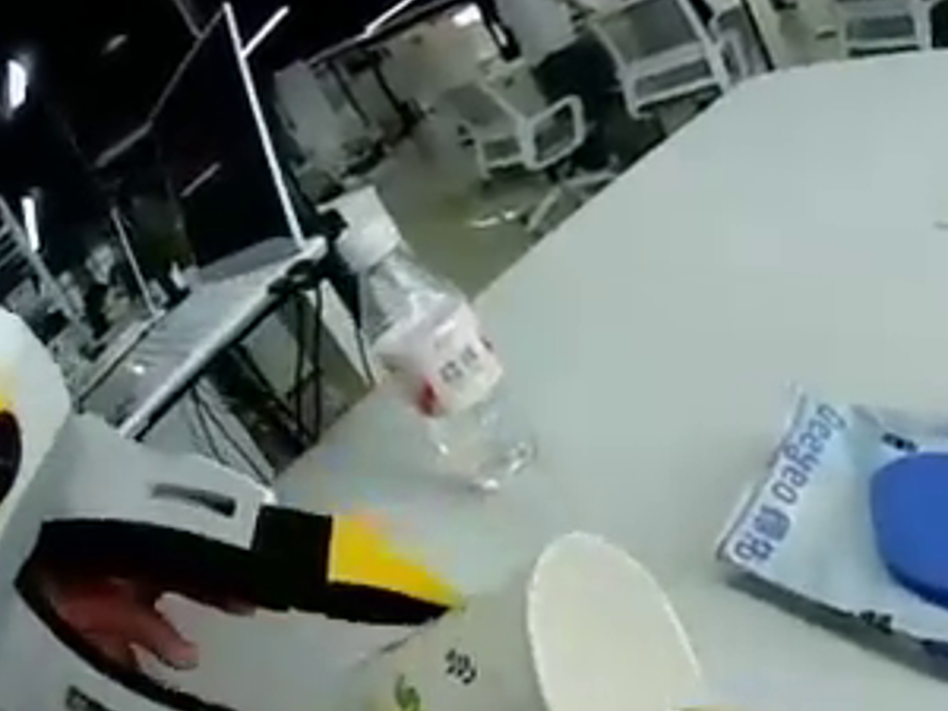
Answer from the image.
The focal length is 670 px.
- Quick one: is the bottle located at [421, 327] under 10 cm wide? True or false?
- true
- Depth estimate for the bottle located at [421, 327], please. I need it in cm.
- 34.5 cm
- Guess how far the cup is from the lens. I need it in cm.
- 12.8 cm
